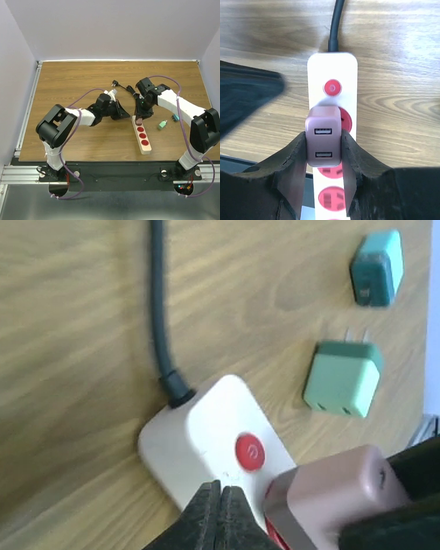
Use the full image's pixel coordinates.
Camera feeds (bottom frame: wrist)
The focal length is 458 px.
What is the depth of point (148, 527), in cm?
20.1
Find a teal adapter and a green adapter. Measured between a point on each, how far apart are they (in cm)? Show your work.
Teal adapter: pixel (377, 268), depth ≈ 33.0 cm
Green adapter: pixel (343, 381), depth ≈ 29.3 cm
Offset across the image ≈ 9.3 cm
Depth offset = 33.0 - 29.3 = 3.7 cm
Total distance = sqrt(offset across the image^2 + depth offset^2) = sqrt(9.3^2 + 3.7^2) = 10.0 cm
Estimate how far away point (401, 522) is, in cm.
14.5
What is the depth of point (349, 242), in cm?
33.2
